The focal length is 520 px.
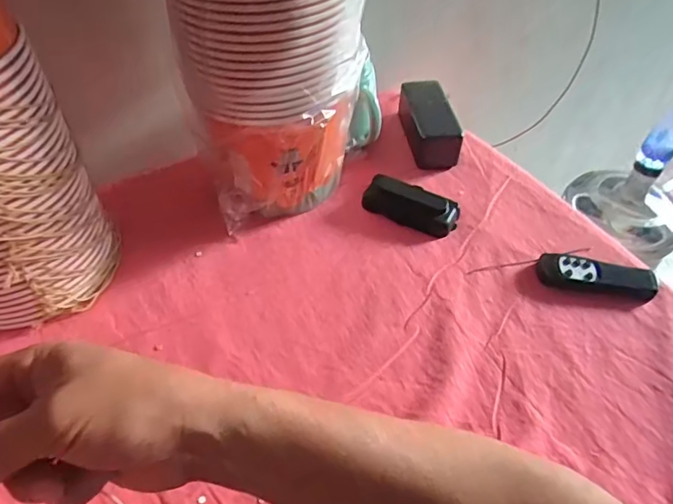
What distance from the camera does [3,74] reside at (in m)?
0.37

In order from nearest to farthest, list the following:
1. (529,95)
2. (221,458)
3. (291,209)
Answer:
1. (221,458)
2. (291,209)
3. (529,95)

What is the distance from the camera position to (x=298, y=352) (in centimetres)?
47.1

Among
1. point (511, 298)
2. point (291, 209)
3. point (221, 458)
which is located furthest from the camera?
point (291, 209)

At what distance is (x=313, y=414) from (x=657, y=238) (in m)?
1.23

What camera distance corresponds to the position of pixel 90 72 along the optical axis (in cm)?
54.1

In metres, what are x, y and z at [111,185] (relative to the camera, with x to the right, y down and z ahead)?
(-0.266, -0.078, 0.607)

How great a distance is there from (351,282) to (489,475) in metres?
0.26

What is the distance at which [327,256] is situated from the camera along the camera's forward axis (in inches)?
21.52

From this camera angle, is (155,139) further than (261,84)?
Yes

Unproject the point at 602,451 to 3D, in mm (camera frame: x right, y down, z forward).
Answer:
(216, 162, 419)

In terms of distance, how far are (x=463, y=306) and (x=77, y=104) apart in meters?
0.46

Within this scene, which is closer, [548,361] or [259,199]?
[548,361]

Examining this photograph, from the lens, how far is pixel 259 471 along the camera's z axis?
0.904ft

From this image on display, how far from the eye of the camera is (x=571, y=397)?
45.0cm

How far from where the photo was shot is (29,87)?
392 mm

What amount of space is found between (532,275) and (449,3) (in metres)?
0.76

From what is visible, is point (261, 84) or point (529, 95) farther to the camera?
point (529, 95)

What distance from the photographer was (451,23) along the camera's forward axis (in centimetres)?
106.9

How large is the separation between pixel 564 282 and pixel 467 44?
2.281ft

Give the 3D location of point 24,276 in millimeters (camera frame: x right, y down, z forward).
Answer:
(-267, 21, 440)

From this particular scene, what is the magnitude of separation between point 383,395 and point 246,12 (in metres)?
0.33

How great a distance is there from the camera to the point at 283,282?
521mm
